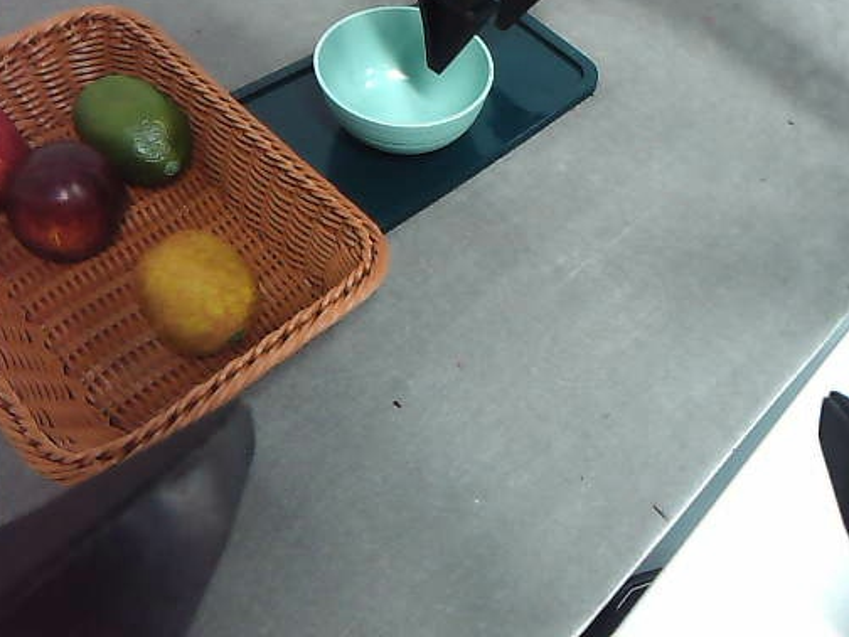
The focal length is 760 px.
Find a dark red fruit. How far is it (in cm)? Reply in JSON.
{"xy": [66, 198], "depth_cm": 41.6}
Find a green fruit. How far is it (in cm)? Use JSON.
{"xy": [135, 128], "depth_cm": 45.2}
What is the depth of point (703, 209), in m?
0.554
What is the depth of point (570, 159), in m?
0.567
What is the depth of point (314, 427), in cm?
42.2
